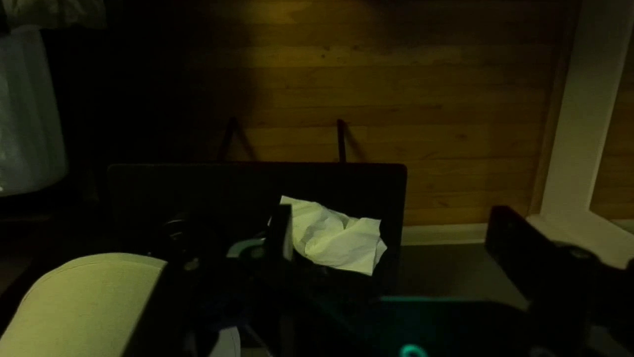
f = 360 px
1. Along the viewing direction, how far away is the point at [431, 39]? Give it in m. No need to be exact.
About 1.2 metres
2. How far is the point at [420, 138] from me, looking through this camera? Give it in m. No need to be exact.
About 1.3 metres
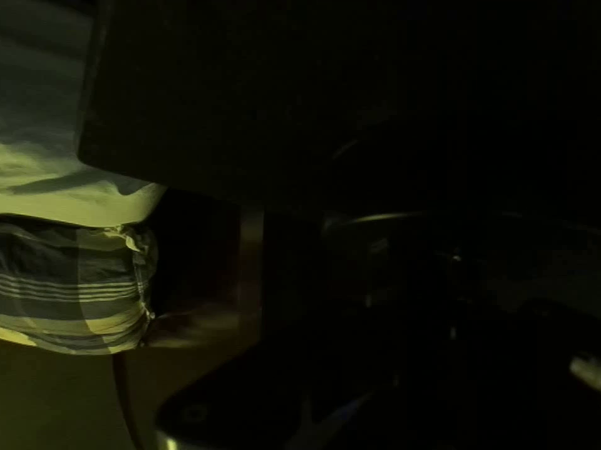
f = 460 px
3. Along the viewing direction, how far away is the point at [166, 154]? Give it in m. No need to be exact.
About 0.2 metres
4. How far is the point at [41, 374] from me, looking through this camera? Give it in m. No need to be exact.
About 2.4 metres
